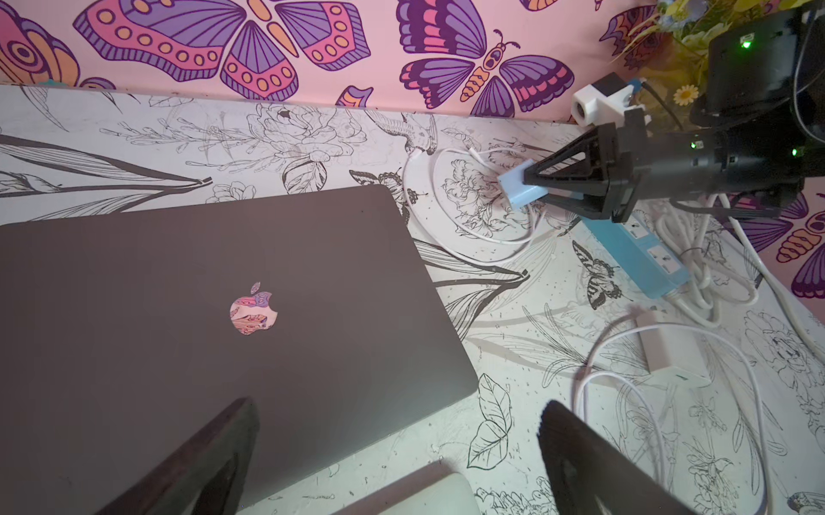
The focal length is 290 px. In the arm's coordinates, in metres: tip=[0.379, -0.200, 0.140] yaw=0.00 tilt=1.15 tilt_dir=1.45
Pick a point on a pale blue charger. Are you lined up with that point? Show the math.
Pale blue charger: pixel (512, 190)
Where the gripper would land if lowered vertically: (353, 453)
Gap right in the picture ≈ 0.153 m
Gap up in the picture ≈ 0.235 m
Picture right, in the arm's axes = (cos(yaw), sin(yaw)) = (cos(0.00), sin(0.00)) = (1.000, 0.000)
Picture up, in the arm's axes = (-sin(yaw), cos(yaw)) = (0.000, 1.000)
Move = gap right × picture right + gap up × picture up = 0.153 × (1.000, 0.000) + 0.235 × (0.000, 1.000) = (0.153, 0.235) m
Target = tip + move = (0.379, -0.200) + (0.153, 0.235) = (0.532, 0.035) m
Length of the move = √(0.153² + 0.235²) = 0.280 m
Lined up (within 0.02 m)? 0.280 ≥ 0.02, so no
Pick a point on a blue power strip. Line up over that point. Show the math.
Blue power strip: pixel (642, 254)
Where the gripper would land if lowered vertically: (353, 453)
Gap right in the picture ≈ 0.326 m
Gap up in the picture ≈ 0.192 m
Picture right, in the arm's axes = (cos(yaw), sin(yaw)) = (cos(0.00), sin(0.00)) = (1.000, 0.000)
Picture up, in the arm's axes = (-sin(yaw), cos(yaw)) = (0.000, 1.000)
Move = gap right × picture right + gap up × picture up = 0.326 × (1.000, 0.000) + 0.192 × (0.000, 1.000) = (0.326, 0.192) m
Target = tip + move = (0.379, -0.200) + (0.326, 0.192) = (0.705, -0.008) m
Length of the move = √(0.326² + 0.192²) = 0.378 m
Already lined up (within 0.02 m)? 0.378 ≥ 0.02, so no
